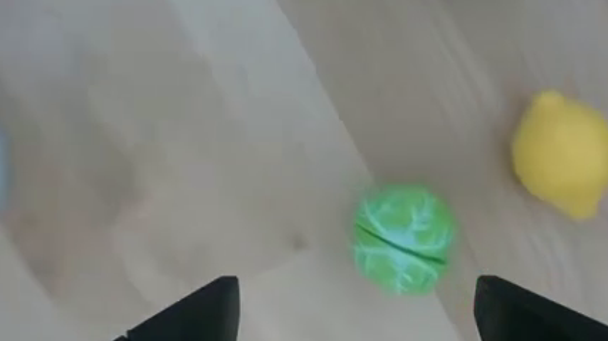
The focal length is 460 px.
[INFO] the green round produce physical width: 4 cm.
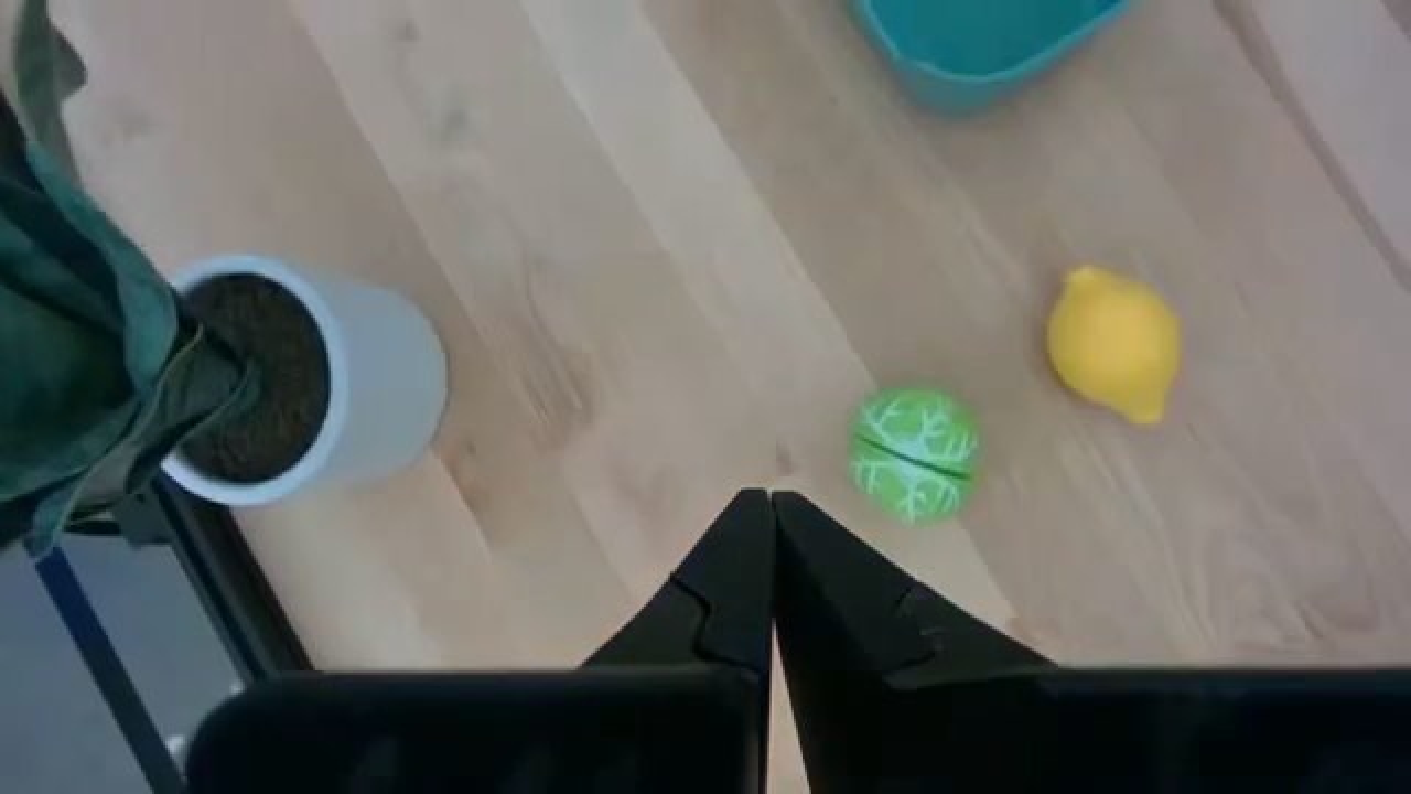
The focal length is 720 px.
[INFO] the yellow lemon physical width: 5 cm.
